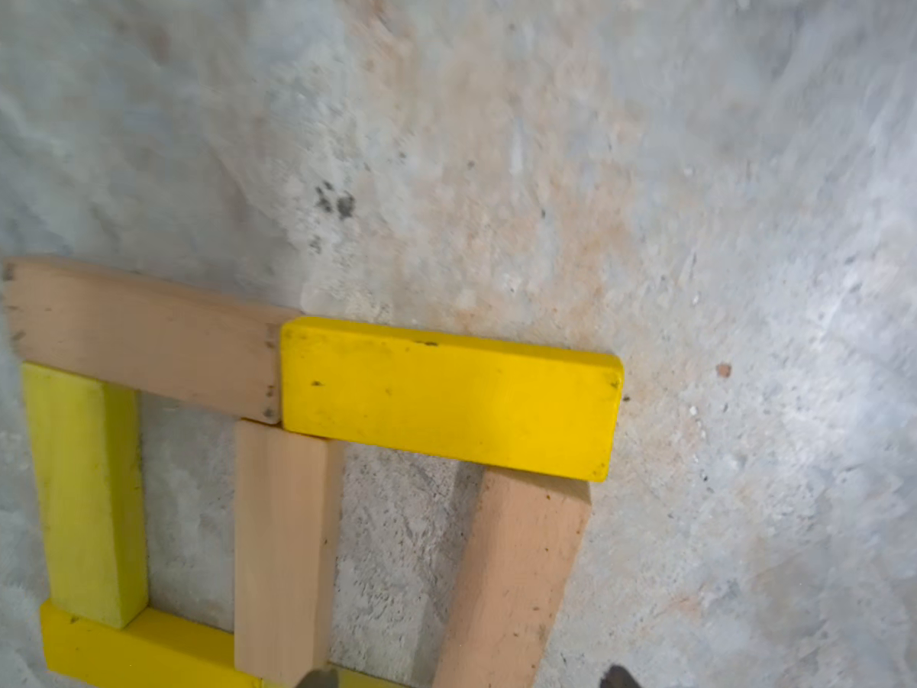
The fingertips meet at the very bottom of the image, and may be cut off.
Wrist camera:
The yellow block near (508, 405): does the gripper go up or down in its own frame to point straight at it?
up
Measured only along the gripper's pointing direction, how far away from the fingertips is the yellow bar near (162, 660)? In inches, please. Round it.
2
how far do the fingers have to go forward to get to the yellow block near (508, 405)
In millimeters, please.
51
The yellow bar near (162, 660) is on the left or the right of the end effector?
left
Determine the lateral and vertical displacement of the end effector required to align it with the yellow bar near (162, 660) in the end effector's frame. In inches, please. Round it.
left 4; down 3
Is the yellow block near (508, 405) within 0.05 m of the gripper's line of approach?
yep
